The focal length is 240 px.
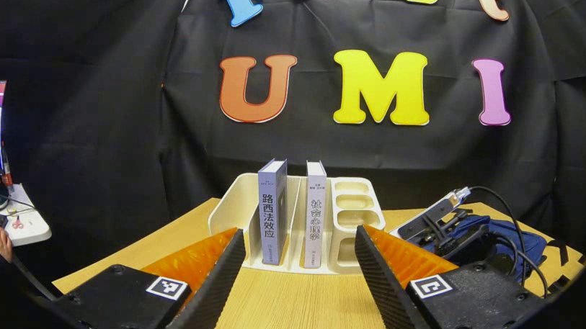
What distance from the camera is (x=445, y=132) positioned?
67.4 cm

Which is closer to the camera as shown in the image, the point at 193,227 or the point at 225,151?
the point at 193,227

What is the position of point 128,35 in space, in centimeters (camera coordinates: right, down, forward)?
(-69.1, -55.5, 60.1)

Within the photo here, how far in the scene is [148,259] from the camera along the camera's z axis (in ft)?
1.265

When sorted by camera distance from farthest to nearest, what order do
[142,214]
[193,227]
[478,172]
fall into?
[142,214]
[478,172]
[193,227]

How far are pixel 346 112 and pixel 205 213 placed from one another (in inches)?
24.06

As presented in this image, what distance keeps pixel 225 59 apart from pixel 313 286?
908 mm

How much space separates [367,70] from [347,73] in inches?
3.04

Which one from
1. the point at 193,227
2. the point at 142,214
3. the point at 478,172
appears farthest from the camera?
the point at 142,214

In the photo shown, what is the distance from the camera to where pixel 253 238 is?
437 millimetres

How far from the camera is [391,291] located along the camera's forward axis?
7.9 cm

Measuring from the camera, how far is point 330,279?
0.390 m

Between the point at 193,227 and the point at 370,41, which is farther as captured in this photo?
the point at 370,41

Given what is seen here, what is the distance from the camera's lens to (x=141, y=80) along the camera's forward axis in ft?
2.387

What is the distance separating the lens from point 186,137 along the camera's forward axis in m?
0.868

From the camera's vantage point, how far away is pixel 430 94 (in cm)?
67.6

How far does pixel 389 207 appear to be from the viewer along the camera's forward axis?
787 millimetres

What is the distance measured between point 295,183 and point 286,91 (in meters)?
0.405

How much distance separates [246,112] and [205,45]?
0.406 metres

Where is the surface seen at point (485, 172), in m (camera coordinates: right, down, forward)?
(0.729, 0.068, 0.646)

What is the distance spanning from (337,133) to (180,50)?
31.42 inches

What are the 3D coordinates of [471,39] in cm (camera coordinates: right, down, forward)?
(72.2, -53.8, 57.1)
